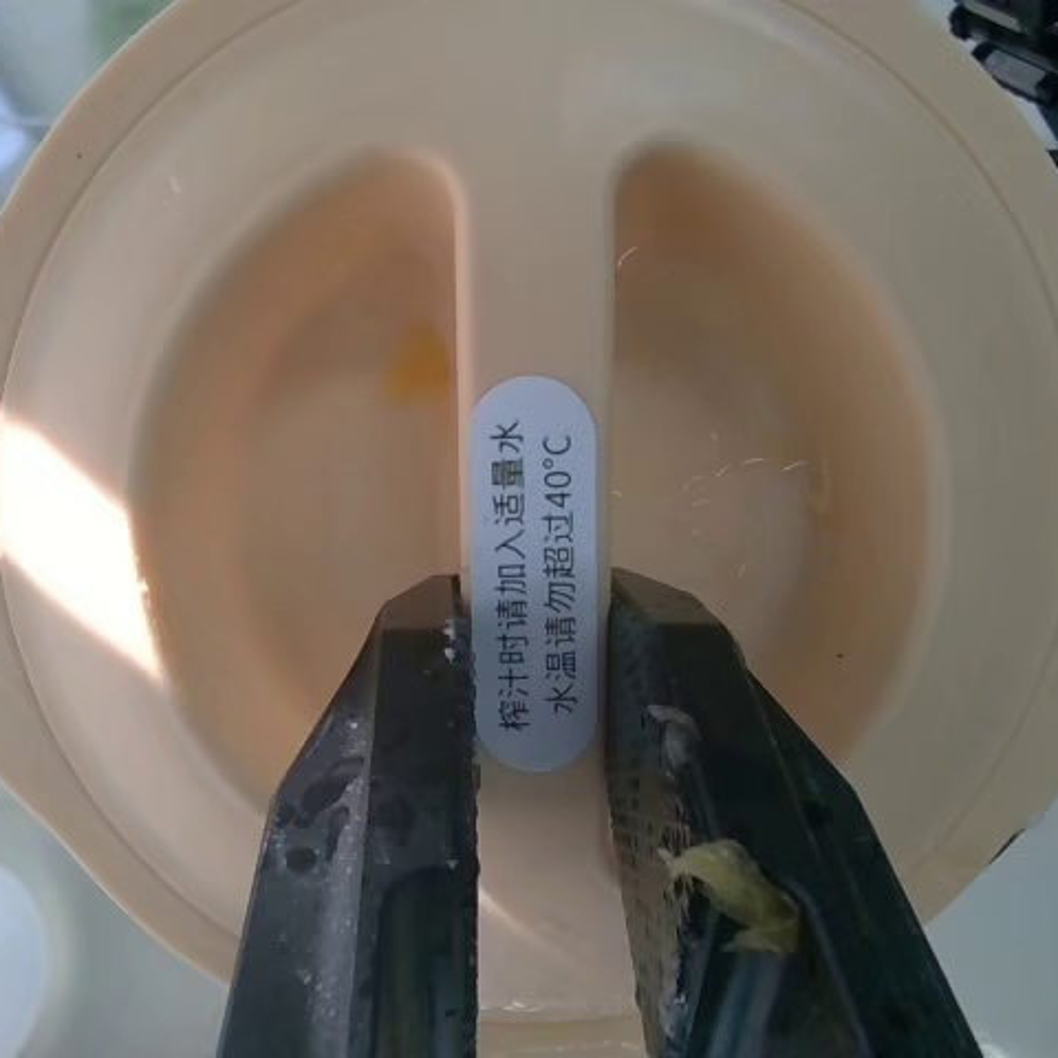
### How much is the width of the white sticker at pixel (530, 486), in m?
0.012 m

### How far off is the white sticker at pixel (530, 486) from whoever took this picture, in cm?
8.6 cm

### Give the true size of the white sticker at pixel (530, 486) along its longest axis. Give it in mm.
40 mm

